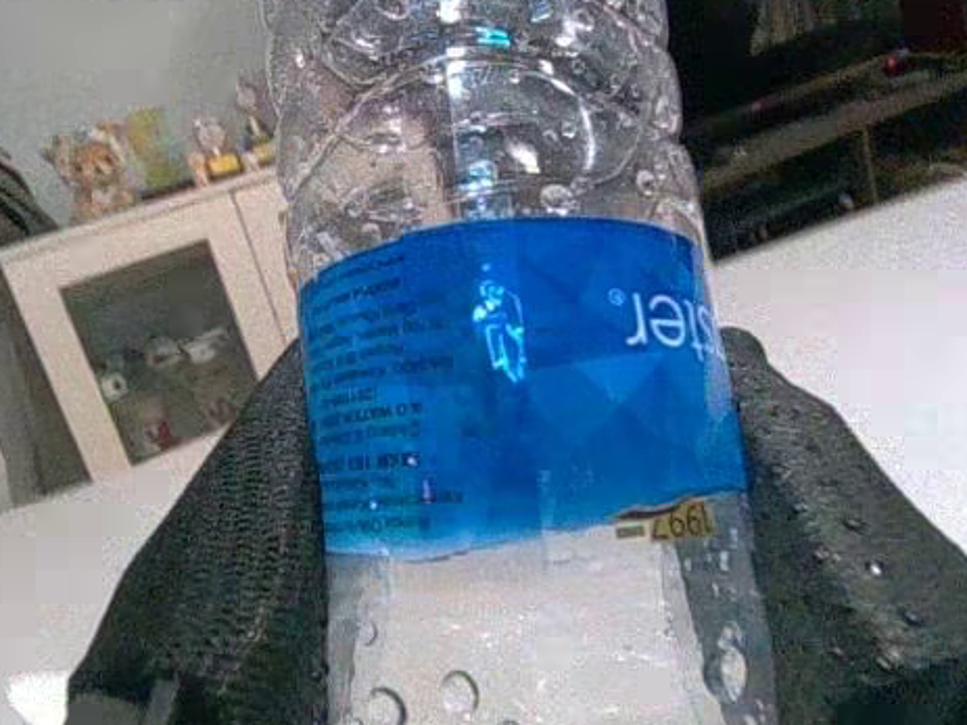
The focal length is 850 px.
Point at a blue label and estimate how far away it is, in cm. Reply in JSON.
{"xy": [516, 377], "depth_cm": 6.8}
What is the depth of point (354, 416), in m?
0.07
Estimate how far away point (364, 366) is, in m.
0.07
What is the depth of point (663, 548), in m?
0.07
